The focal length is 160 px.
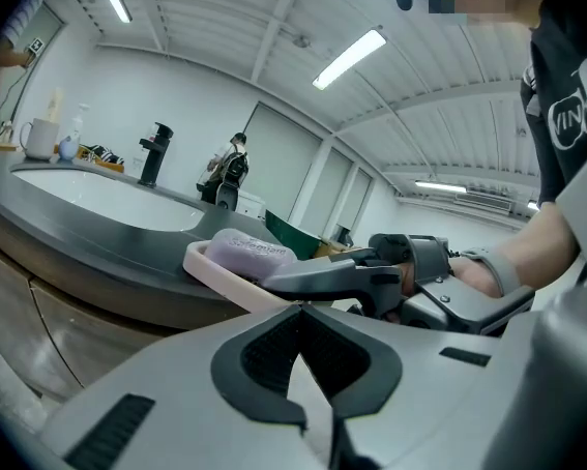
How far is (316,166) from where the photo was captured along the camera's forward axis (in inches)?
125.26

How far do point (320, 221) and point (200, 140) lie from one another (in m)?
3.038

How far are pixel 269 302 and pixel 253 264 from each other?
31 millimetres

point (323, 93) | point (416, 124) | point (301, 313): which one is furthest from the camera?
point (323, 93)

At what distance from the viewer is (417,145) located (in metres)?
1.952

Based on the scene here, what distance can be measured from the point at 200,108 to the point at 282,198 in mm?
2317

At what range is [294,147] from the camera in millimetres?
2949

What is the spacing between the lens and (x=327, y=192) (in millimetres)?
3577

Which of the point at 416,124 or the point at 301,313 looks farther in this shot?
the point at 416,124

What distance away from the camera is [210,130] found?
2179 mm

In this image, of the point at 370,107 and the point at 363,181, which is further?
the point at 363,181

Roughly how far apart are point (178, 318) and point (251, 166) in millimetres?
3088

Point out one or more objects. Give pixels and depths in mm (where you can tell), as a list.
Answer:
- soap (243, 251)
- dish (237, 281): 109 mm

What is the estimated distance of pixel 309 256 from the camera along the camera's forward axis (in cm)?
310.1

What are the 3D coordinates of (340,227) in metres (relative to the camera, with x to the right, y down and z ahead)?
(1.228, -0.200, 3.994)

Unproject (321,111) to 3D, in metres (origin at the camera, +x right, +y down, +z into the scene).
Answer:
(0.547, -2.460, 2.548)

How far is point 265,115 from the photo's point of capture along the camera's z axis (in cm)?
251.4

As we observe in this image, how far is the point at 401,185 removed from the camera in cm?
388.5
